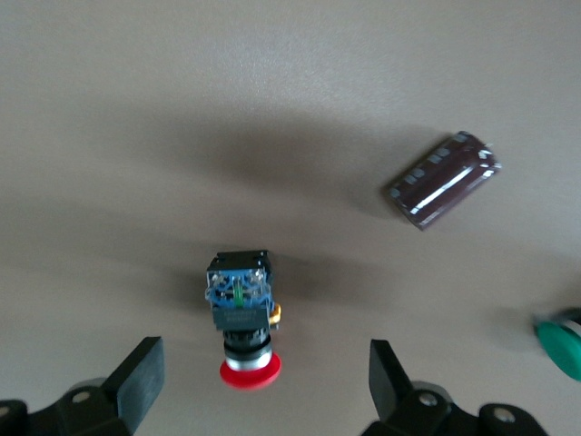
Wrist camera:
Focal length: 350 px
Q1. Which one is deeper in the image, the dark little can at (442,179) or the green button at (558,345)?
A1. the green button

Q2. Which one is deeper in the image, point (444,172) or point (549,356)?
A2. point (549,356)

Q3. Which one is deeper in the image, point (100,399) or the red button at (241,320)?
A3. the red button at (241,320)

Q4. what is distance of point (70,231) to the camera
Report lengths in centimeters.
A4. 21.6 centimeters

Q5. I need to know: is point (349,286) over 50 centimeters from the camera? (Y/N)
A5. N

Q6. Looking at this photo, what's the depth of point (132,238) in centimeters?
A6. 21.8 centimeters

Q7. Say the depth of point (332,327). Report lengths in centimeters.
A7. 23.6 centimeters

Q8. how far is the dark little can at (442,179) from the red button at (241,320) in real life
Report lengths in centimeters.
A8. 13.6 centimeters

